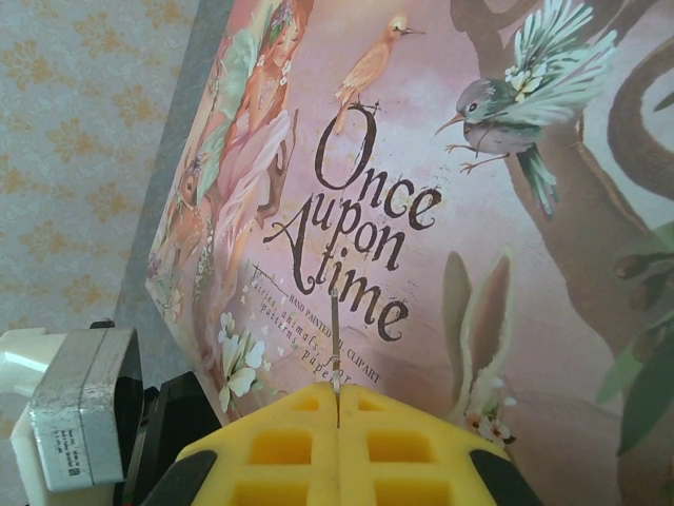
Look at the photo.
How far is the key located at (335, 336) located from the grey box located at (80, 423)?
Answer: 8.7cm
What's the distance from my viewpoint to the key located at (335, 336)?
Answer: 11.2cm
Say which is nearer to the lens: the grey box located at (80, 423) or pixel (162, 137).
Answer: the grey box located at (80, 423)
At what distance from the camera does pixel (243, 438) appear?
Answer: 6.8cm
